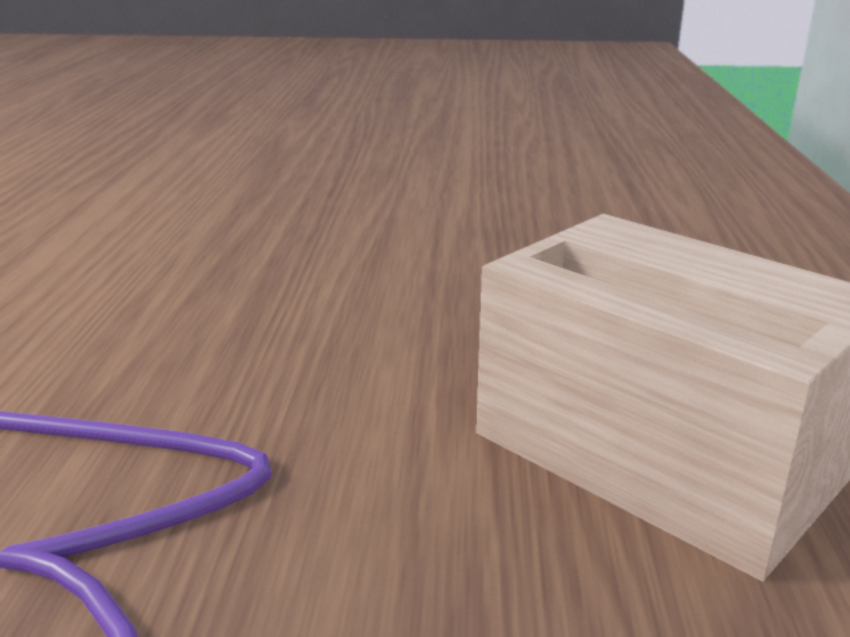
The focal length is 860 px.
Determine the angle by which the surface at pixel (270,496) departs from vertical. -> 90 deg.
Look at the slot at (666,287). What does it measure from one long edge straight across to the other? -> 20mm.
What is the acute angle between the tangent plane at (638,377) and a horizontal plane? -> 90 deg.
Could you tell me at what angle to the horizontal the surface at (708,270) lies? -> 0 deg.
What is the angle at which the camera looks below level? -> 27 deg.
